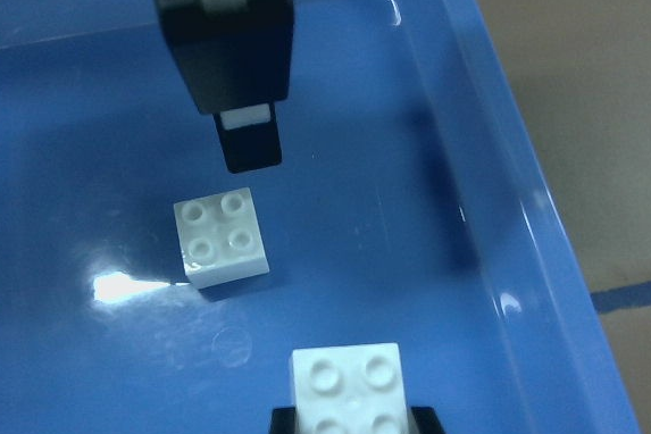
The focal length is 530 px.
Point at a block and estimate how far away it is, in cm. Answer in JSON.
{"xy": [350, 402], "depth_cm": 15.1}
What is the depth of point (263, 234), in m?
0.232
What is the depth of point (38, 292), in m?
0.222
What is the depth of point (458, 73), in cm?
23.8
